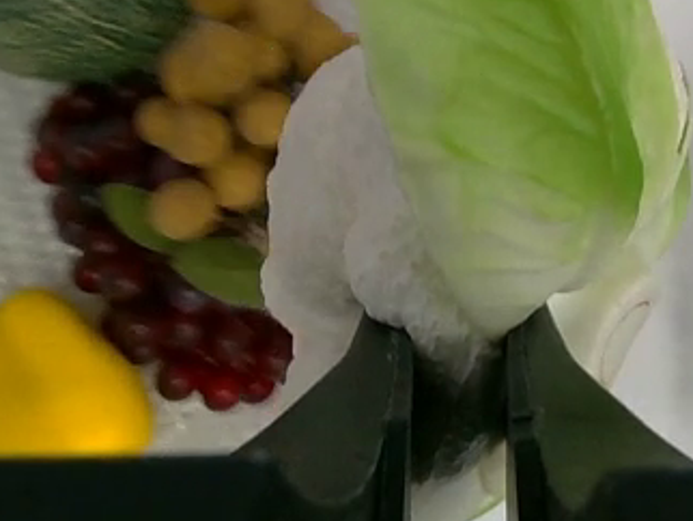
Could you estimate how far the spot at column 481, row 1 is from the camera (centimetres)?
Approx. 9.3 cm

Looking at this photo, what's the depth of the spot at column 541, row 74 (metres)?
Approx. 0.096 m

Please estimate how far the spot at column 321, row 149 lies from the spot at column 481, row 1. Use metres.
Approx. 0.051 m

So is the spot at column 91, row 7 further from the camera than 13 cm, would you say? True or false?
True

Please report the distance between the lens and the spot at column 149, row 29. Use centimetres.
Approx. 33.9 cm

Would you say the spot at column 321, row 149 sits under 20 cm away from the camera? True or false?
True

